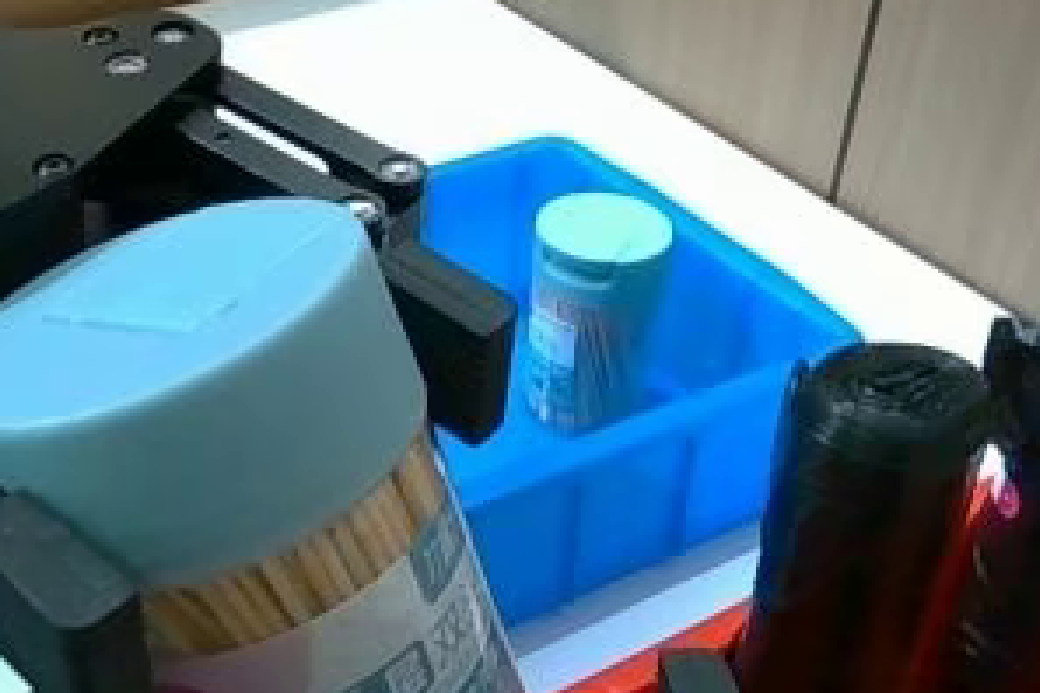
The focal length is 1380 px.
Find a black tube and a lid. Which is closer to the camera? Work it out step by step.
Black tube: pixel (884, 432), depth ≈ 27.7 cm
Lid: pixel (197, 390), depth ≈ 12.9 cm
Compare the depths: 12.9 < 27.7
Closer to the camera: lid
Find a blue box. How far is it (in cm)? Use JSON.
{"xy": [572, 512], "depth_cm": 42.3}
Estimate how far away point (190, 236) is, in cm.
15.5
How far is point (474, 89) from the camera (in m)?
0.774
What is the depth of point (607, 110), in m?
0.754
